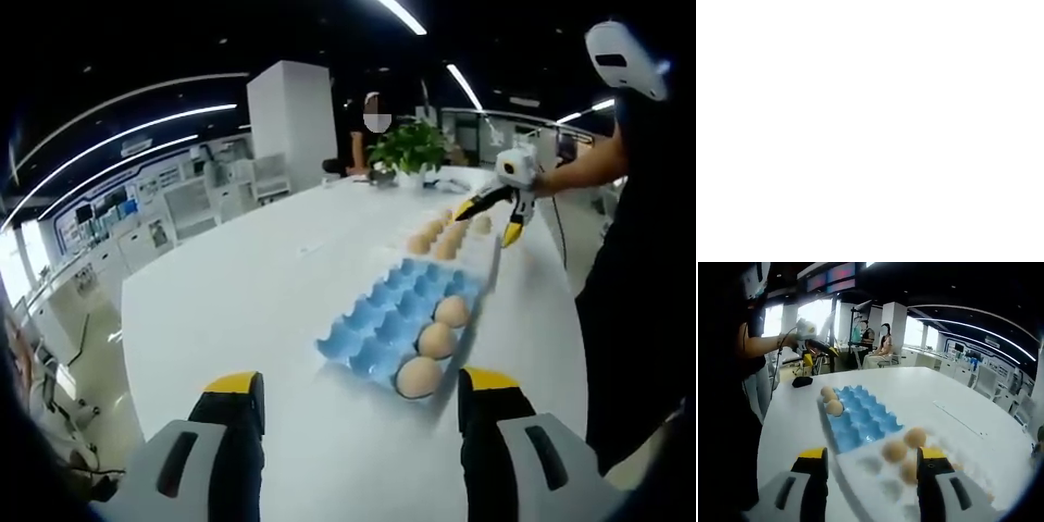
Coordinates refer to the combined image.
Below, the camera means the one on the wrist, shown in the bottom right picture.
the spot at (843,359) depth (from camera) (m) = 2.1
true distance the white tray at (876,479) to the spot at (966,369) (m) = 2.6
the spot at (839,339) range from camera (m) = 3.9
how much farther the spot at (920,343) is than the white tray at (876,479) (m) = 5.4
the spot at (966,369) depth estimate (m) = 1.8
